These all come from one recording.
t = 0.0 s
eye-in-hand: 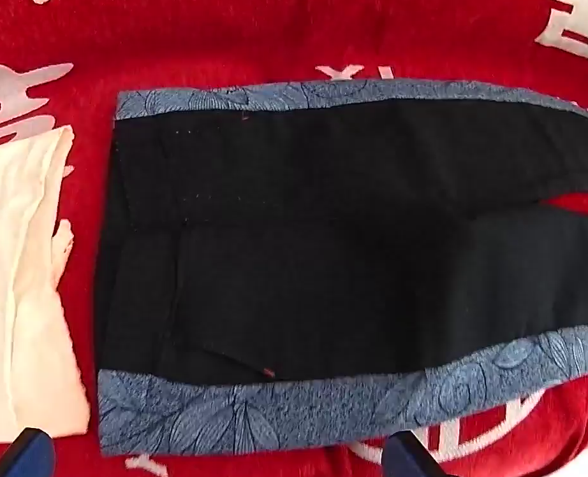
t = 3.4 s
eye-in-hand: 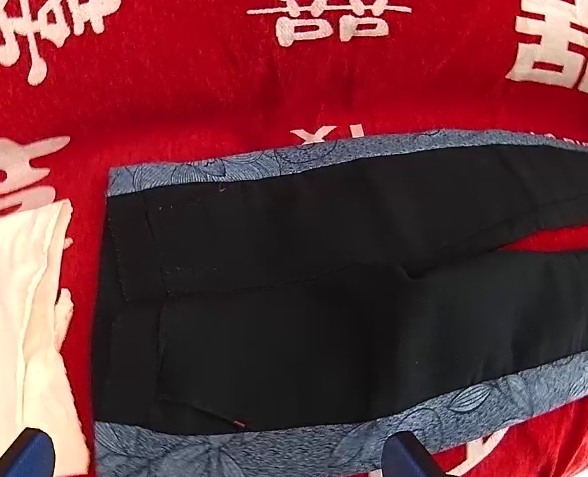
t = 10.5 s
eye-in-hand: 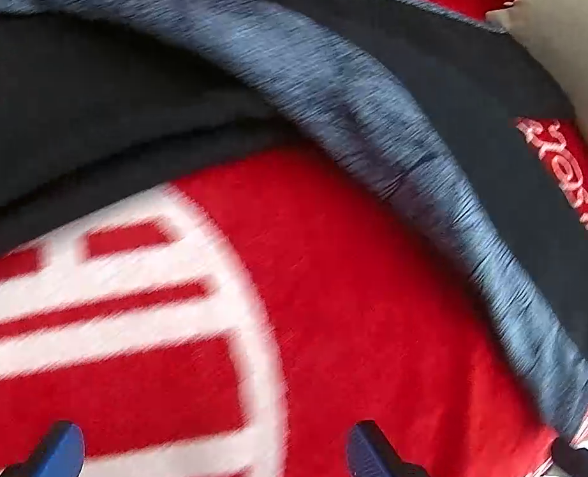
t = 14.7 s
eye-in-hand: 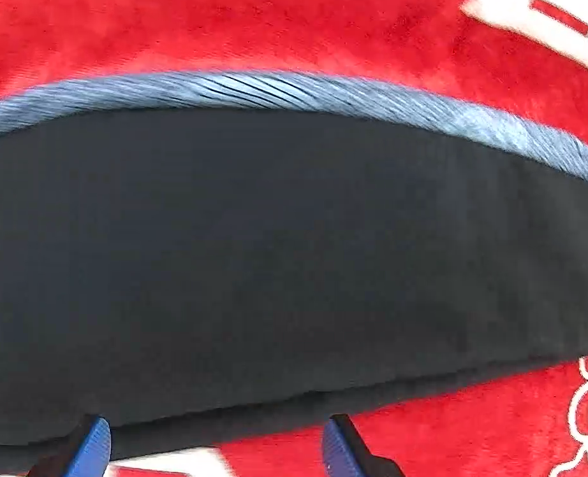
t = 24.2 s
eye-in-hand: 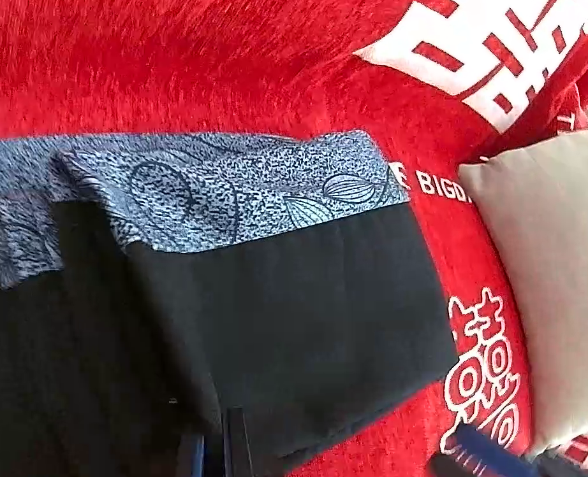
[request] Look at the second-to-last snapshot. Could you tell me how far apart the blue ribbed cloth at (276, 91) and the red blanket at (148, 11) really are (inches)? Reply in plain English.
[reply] Looks like 3.8 inches.
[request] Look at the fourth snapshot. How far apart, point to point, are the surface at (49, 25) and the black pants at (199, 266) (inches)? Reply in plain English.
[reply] I get 7.7 inches.
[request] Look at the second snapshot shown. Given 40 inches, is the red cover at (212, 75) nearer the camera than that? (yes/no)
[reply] Yes
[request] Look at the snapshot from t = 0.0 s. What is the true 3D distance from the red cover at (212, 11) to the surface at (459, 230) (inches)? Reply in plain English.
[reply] approx 13.5 inches
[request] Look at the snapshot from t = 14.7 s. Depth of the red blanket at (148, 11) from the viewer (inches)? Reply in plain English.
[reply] Roughly 7.9 inches from the viewpoint.
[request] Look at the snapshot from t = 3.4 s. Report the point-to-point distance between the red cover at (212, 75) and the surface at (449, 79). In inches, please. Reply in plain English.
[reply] It's about 12.5 inches.
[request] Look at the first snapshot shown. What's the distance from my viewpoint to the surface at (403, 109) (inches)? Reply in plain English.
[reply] Around 16.3 inches.
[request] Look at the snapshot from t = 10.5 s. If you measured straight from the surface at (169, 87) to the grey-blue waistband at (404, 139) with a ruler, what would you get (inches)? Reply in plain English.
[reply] 4.7 inches
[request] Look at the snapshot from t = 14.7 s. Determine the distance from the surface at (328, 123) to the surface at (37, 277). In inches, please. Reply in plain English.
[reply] Around 6.1 inches, point to point.
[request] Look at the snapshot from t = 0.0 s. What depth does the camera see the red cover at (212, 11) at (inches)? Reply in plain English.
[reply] About 15.5 inches from the camera.
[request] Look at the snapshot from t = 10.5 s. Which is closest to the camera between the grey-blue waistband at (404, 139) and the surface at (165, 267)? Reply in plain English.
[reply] The nearer one is the surface at (165, 267).
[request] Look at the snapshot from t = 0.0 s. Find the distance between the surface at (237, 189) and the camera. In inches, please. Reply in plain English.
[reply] I'd say 13.5 inches.
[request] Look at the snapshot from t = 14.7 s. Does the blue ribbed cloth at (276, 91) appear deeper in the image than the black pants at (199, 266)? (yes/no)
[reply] Yes
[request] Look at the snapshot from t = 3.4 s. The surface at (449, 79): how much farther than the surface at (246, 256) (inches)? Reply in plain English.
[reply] Just about 4.1 inches.
